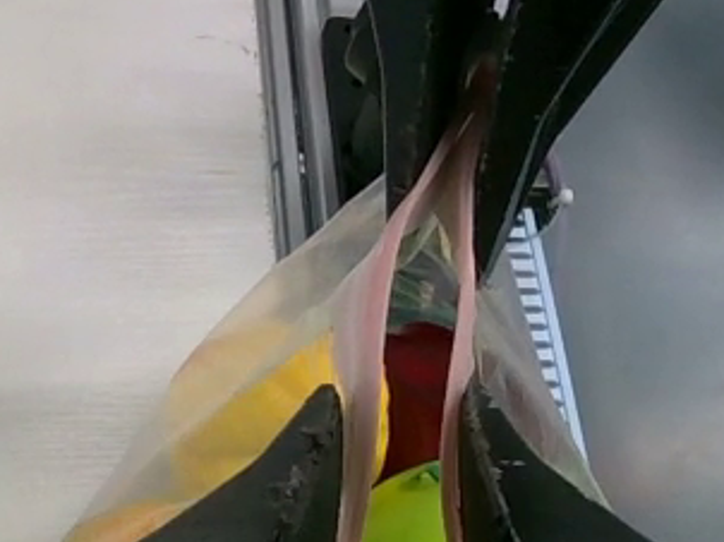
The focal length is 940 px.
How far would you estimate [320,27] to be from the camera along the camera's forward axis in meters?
0.574

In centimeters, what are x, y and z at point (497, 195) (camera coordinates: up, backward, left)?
(1.2, -14.9, -2.2)

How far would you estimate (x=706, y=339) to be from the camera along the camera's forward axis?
549 millimetres

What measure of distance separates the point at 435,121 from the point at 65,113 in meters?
0.396

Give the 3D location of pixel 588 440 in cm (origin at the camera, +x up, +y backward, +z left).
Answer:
(-9.1, -49.5, -12.2)

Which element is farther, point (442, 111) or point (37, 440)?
point (37, 440)

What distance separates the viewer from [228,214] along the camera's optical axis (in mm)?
500

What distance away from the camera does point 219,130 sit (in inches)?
20.62

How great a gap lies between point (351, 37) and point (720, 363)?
11.33 inches

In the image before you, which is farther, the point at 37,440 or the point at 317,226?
the point at 317,226

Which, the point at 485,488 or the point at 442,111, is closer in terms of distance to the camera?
the point at 485,488

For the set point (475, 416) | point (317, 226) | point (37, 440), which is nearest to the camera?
point (475, 416)

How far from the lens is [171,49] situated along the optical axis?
0.541 m

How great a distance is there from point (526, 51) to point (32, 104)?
42.3 cm

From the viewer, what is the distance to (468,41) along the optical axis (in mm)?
143

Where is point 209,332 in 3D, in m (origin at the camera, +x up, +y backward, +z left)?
(-0.030, -0.461, 0.074)

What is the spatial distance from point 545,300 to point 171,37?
0.857 feet

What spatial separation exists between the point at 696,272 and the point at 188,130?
316 mm

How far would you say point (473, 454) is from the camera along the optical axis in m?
0.120

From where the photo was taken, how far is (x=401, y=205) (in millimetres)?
162

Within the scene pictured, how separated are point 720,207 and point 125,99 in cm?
37.5

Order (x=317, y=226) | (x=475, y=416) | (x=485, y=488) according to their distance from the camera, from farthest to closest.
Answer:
1. (x=317, y=226)
2. (x=475, y=416)
3. (x=485, y=488)

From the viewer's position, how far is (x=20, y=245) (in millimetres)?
461
